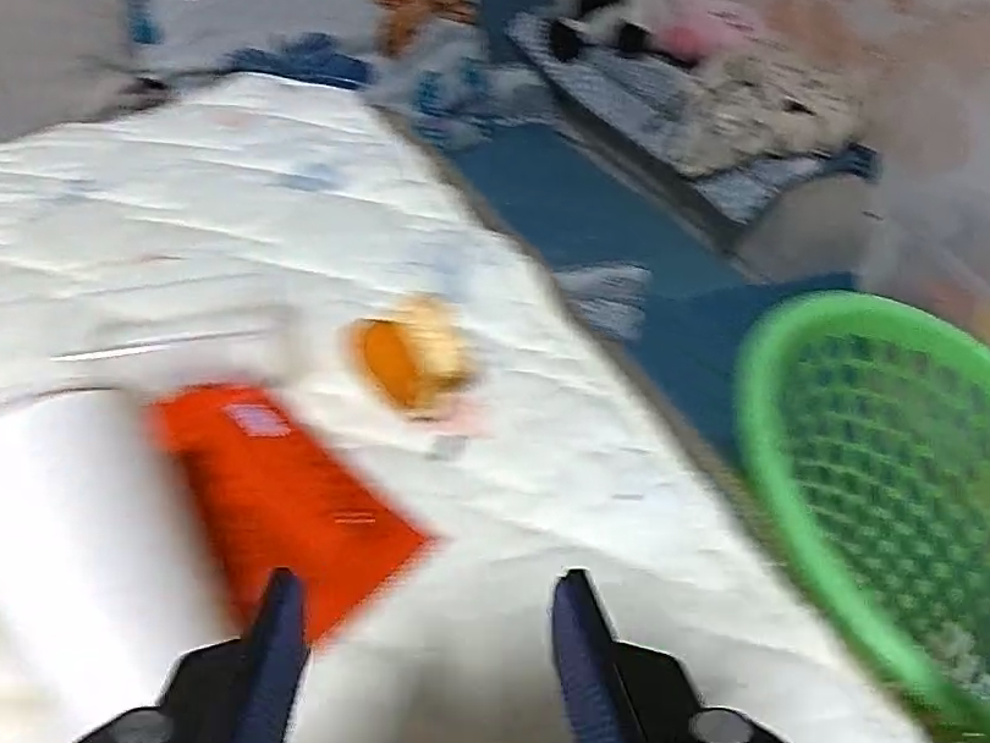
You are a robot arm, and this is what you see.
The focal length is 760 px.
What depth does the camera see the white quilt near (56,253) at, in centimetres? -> Roughly 35.7 centimetres from the viewpoint.
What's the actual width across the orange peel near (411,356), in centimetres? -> Approximately 4.3 centimetres.
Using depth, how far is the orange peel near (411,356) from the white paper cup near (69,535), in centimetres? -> Somewhere around 15.0 centimetres.
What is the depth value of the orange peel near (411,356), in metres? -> The depth is 0.278 metres.
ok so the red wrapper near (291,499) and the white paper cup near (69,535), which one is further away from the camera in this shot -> The more distant is the red wrapper.
